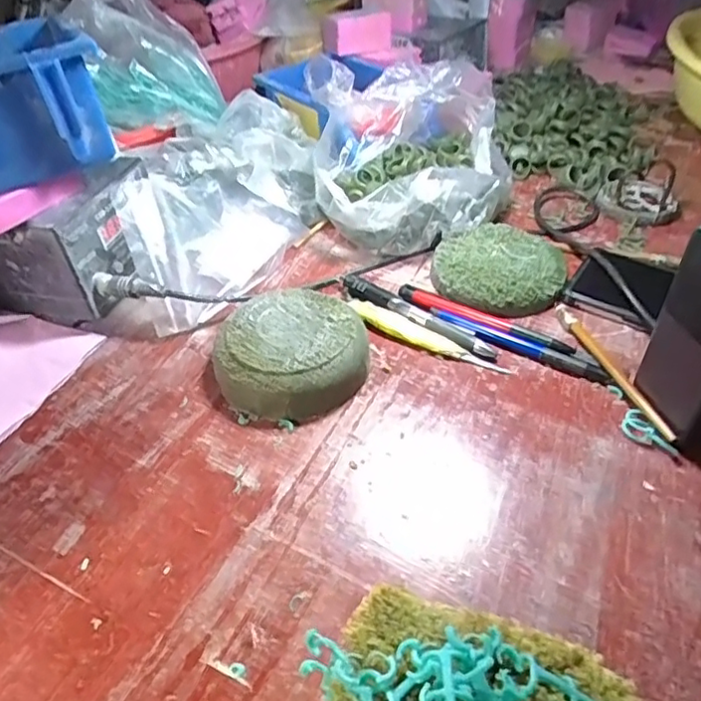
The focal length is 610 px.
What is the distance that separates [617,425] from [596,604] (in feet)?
0.415

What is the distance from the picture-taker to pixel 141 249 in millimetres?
468

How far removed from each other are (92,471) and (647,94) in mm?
825

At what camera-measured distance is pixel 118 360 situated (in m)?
0.453

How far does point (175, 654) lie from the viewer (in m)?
0.295

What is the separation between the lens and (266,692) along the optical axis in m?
0.281

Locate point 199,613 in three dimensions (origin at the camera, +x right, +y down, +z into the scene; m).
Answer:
(-0.076, 0.133, 0.309)

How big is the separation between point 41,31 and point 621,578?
1.770 ft

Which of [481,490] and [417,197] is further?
[417,197]

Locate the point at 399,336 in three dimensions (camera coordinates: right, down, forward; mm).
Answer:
(36, -10, 457)

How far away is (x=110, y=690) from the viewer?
0.932 ft

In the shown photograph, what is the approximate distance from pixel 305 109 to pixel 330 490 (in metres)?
0.425

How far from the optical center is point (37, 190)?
1.402ft

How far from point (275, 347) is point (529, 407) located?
0.173 meters

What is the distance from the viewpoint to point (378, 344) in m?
0.459

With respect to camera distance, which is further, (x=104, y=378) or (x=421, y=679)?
(x=104, y=378)

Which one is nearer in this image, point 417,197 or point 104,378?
point 104,378

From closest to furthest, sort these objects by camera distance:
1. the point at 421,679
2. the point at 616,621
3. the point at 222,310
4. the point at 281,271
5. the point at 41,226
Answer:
the point at 421,679, the point at 616,621, the point at 41,226, the point at 222,310, the point at 281,271

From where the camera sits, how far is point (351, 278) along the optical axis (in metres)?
0.501

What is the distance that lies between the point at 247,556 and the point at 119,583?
6.7 centimetres

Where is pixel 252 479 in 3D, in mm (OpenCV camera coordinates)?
(-59, 78, 369)

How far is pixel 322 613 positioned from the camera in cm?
30.8

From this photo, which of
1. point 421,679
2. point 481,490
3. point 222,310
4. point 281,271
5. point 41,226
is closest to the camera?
point 421,679
